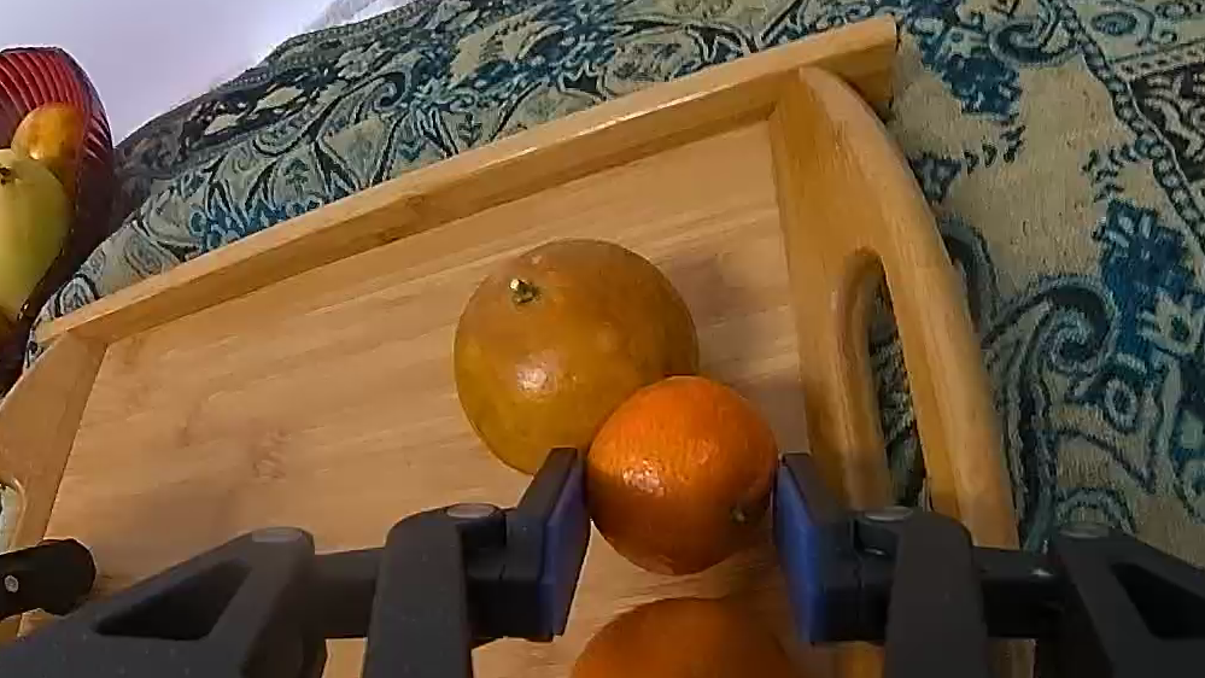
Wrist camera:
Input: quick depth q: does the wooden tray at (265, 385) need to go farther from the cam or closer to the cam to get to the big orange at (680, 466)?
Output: Closer
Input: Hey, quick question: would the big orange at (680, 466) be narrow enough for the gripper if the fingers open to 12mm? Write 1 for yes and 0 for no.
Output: 0
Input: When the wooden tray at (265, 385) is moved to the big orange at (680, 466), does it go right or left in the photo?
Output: Right
